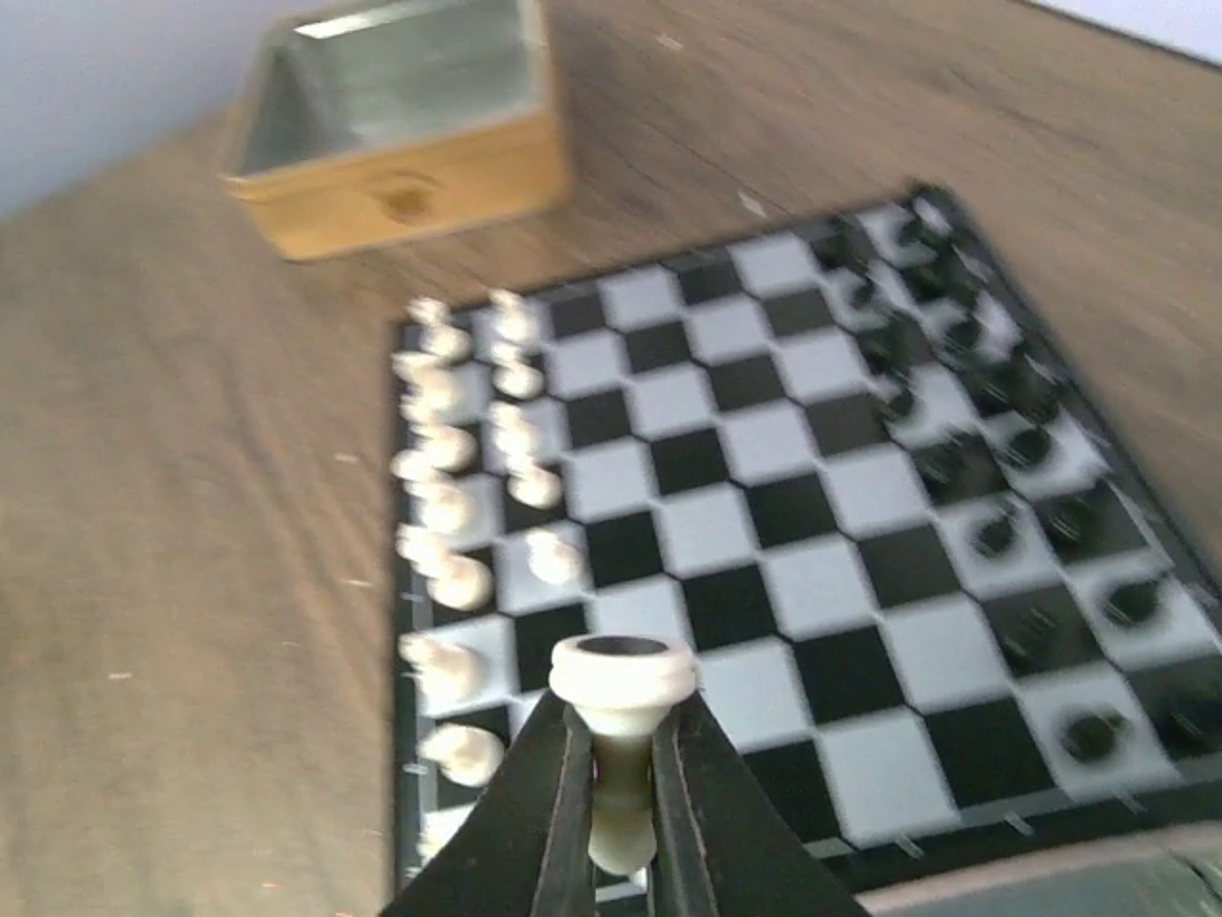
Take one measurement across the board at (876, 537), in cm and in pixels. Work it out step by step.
Actual size ≈ 26.1 cm
Opposite edges: (455, 537), (1190, 537)
Size in pixels = 1190 - 455 = 735 px
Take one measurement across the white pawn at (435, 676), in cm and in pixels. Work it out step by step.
Actual size ≈ 2.0 cm
Opposite edges: (428, 698), (447, 643)
Size in pixels = sqrt((447 - 428)^2 + (698 - 643)^2) = 58 px
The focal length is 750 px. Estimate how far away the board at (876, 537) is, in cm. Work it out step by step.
Distance from the camera = focal length * actual size / size in pixels = 750 * 26.1 / 735 = 26.6 cm
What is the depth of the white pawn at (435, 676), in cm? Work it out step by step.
Distance from the camera = focal length * actual size / size in pixels = 750 * 2.0 / 58 = 25.9 cm
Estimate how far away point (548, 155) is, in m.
0.407
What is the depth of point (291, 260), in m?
0.440
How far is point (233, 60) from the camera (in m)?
0.604
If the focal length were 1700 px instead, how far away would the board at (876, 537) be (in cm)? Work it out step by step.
Distance from the camera = focal length * actual size / size in pixels = 1700 * 26.1 / 735 = 60.4 cm
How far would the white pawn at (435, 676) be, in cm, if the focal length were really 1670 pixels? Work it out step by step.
Distance from the camera = focal length * actual size / size in pixels = 1670 * 2.0 / 58 = 57.6 cm
